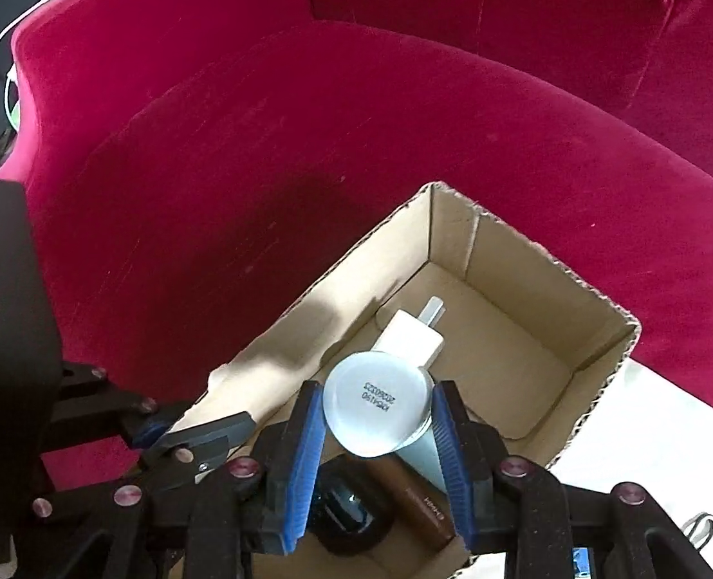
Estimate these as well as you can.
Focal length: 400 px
(1) dist point (428, 272) to point (635, 475)?
A) 5.9 cm
B) 17.2 cm
C) 3.5 cm
D) 10.1 cm
Solution: B
(2) How far back from the lens is point (300, 224)?
A) 17.3 cm
B) 26.6 cm
Solution: B
(3) Does point (635, 475) sit beyond the 34 cm mark from the camera?
A) Yes
B) No
Solution: B
(4) how much further is point (212, 188) than point (484, 243) from the cam
A) 1.3 cm
B) 11.5 cm
C) 5.5 cm
D) 2.6 cm
Solution: B
(5) farther from camera: point (388, 340) or point (428, 272)?
A) point (388, 340)
B) point (428, 272)
Solution: B
